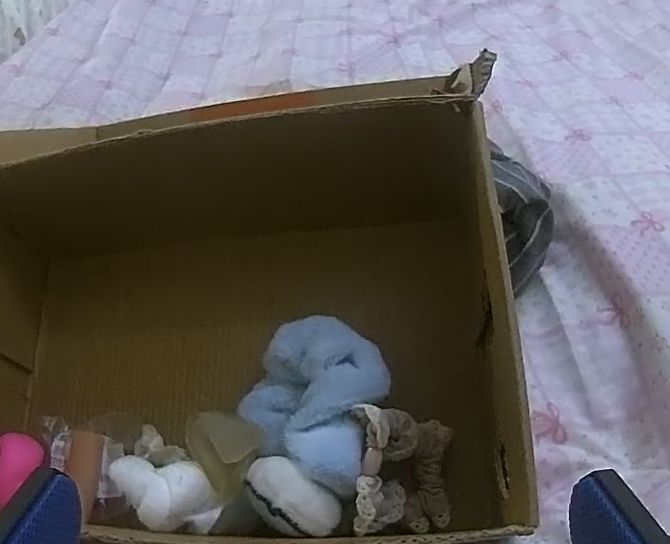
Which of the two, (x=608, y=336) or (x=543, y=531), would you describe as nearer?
(x=543, y=531)

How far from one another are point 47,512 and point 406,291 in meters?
0.25

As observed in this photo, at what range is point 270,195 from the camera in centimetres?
31.3

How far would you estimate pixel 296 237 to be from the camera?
345mm

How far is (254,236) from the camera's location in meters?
0.35

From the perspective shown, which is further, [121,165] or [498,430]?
[121,165]

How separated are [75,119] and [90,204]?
35.7cm

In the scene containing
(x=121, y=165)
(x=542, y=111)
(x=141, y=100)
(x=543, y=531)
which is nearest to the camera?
(x=543, y=531)

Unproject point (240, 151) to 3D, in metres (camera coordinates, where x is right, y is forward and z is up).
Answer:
(-0.045, 0.279, 0.058)

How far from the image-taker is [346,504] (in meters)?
0.23

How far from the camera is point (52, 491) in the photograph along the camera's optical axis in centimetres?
8.9

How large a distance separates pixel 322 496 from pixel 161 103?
0.58m

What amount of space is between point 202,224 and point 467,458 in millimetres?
194

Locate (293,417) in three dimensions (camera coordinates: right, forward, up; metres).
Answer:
(-0.018, 0.250, -0.063)

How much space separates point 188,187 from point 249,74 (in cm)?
42.5

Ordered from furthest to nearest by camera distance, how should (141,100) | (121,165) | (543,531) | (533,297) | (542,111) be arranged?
(141,100), (542,111), (533,297), (121,165), (543,531)

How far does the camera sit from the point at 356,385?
0.25 meters

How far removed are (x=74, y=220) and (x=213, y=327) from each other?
0.10 meters

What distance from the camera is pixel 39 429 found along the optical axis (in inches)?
12.28

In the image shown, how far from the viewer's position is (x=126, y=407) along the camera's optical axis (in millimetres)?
312

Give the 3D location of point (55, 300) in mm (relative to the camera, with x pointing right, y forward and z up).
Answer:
(-182, 355, -17)

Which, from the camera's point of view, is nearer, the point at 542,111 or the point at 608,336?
the point at 608,336

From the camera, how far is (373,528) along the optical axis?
0.23m
